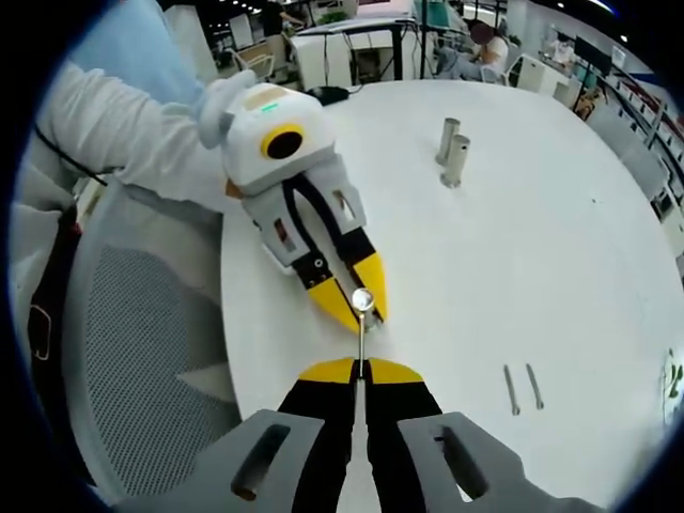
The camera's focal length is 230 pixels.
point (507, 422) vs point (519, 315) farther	point (519, 315)
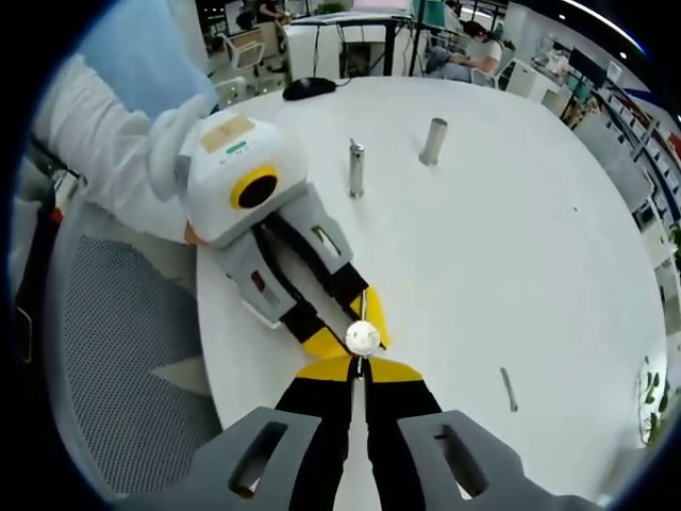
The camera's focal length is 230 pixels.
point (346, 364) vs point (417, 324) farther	point (417, 324)
